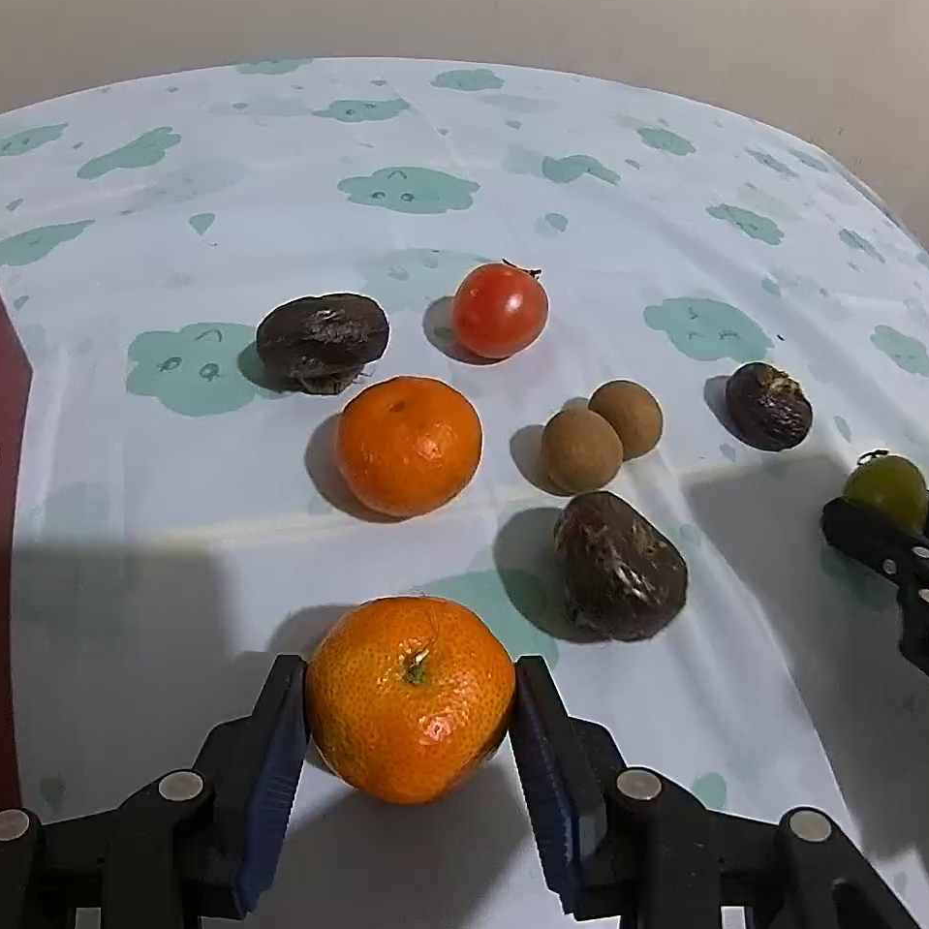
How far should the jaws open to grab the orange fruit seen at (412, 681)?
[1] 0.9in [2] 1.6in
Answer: [2]
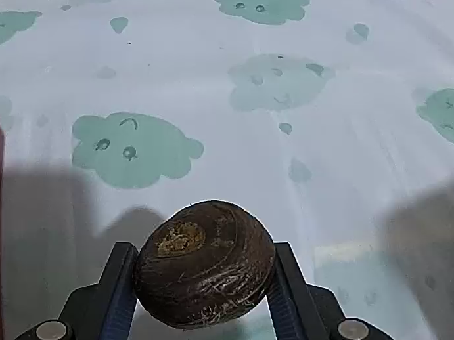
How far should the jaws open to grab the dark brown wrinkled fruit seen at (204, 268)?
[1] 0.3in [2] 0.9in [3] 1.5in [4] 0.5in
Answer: [3]
